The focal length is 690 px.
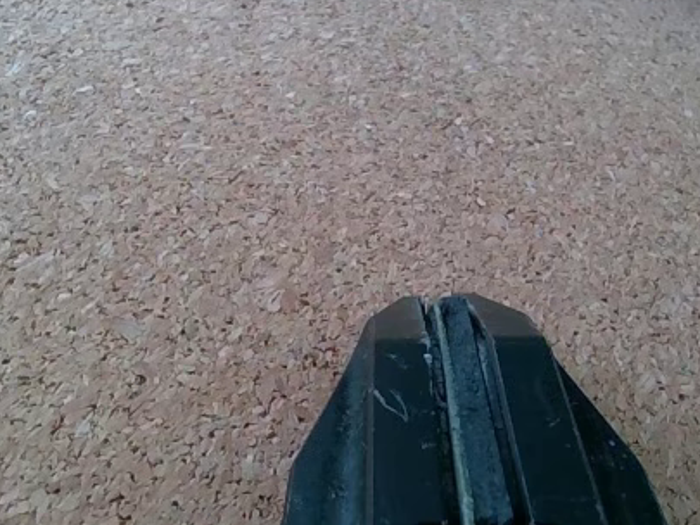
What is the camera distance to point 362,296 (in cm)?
11.1

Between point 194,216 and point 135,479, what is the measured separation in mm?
48

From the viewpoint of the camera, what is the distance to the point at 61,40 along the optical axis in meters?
0.153

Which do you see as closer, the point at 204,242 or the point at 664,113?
the point at 204,242

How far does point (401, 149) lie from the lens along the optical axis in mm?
136

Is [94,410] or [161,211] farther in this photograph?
[161,211]

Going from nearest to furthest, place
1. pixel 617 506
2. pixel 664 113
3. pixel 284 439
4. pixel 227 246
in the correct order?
pixel 617 506, pixel 284 439, pixel 227 246, pixel 664 113

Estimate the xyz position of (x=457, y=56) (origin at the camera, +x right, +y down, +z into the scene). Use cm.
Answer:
(2.6, -4.9, 16.0)

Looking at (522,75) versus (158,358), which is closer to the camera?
(158,358)

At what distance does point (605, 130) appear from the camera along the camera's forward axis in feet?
0.474

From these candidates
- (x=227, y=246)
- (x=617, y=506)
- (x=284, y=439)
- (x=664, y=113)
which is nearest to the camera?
(x=617, y=506)

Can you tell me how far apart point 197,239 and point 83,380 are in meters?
0.031

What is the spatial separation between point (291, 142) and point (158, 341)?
0.167 ft

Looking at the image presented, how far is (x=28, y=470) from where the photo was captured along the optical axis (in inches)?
3.49

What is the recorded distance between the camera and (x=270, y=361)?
0.102 meters

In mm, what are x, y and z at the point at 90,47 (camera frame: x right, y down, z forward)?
(-57, -47, 152)

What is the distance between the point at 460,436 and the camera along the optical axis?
0.221 ft

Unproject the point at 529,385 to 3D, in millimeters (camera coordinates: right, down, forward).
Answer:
(19, 13, 71)

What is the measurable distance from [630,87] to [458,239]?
2.72 inches

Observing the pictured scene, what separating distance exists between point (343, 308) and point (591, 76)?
0.300 feet

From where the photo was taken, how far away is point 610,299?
0.373 ft

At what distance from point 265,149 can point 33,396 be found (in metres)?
0.062

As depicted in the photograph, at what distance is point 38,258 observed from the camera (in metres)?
0.112
